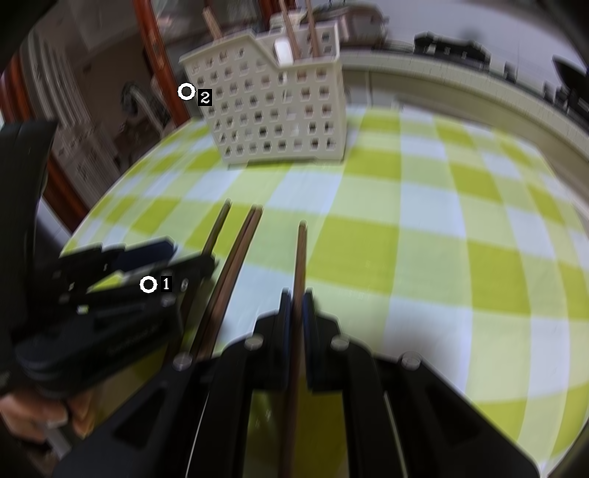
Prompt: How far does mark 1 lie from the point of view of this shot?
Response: 0.099 meters.

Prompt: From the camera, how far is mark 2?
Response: 0.871 meters.

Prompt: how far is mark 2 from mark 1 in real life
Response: 1.213 meters.

